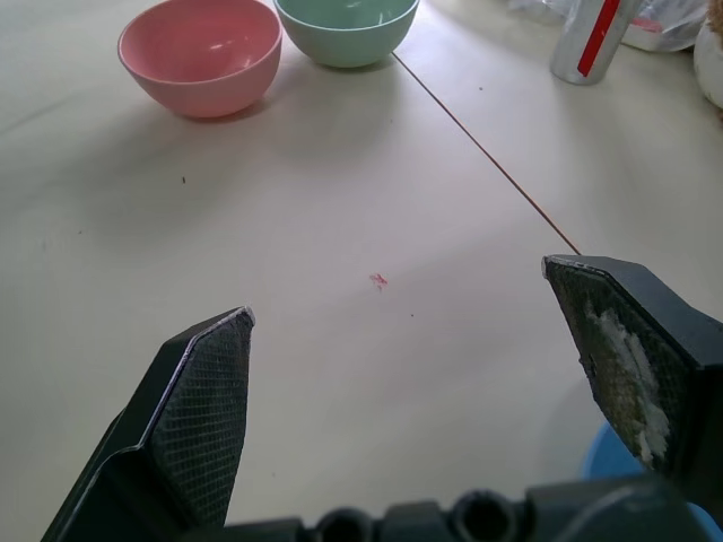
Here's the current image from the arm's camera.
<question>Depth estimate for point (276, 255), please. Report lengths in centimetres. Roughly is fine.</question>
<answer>30 centimeters.</answer>
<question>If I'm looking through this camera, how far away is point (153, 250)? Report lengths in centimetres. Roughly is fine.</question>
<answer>30 centimeters.</answer>
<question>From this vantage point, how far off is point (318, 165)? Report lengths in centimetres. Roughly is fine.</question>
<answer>35 centimeters.</answer>
